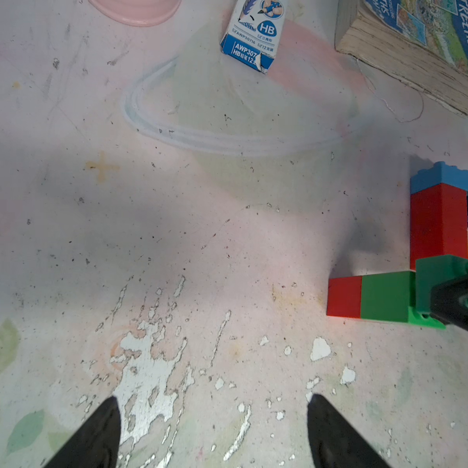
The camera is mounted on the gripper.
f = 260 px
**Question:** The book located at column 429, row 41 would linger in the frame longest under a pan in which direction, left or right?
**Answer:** right

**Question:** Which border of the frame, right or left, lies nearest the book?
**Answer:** right

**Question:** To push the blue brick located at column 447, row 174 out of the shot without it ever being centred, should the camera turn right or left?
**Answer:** left

